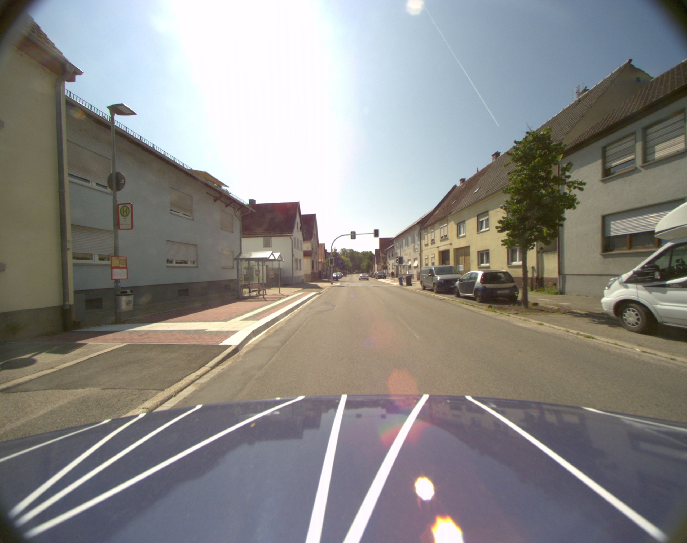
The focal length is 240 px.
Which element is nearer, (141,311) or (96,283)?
(96,283)

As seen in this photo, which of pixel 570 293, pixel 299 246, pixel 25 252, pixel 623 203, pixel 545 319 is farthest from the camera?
pixel 299 246

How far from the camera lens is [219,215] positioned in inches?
654

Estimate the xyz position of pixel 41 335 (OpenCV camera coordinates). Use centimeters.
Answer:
(-705, 141, 560)

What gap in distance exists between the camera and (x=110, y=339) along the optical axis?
19.2 ft

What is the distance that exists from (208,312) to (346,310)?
222 inches

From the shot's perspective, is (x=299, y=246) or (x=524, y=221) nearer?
(x=524, y=221)

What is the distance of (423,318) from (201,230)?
45.0ft

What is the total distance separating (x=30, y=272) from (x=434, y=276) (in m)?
17.2

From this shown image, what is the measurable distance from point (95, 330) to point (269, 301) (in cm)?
676

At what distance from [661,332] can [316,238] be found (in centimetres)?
4452

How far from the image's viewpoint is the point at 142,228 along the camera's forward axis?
1059 cm

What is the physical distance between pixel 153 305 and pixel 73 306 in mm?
5075

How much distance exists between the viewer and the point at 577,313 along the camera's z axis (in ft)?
27.6

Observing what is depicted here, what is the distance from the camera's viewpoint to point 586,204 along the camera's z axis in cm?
1097

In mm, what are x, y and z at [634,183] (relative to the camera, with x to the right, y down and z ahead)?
(11011, -3432, 9174)

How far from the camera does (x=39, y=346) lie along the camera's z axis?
5324 millimetres

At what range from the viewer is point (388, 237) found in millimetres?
77105

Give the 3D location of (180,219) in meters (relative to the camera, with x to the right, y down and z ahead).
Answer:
(-8.80, -2.94, 12.93)

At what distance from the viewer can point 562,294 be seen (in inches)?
484

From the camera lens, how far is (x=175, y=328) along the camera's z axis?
7034 mm

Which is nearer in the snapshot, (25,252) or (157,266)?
(25,252)

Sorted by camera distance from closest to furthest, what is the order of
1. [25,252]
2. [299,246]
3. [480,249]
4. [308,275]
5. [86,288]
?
[25,252]
[86,288]
[480,249]
[299,246]
[308,275]
